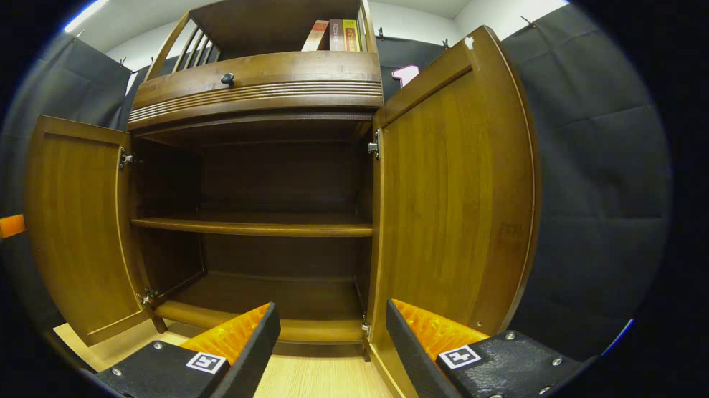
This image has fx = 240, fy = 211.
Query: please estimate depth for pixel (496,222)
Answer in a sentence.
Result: From the viewpoint of this photo, pixel (496,222) is 0.142 m away.
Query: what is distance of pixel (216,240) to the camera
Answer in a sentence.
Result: Pixel (216,240) sits 0.747 m from the camera.
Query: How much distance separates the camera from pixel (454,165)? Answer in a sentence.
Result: The camera sees pixel (454,165) at a depth of 0.195 m.
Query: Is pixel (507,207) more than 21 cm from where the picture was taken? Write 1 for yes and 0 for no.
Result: 0
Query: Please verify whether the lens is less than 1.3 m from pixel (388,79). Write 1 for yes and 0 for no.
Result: 1
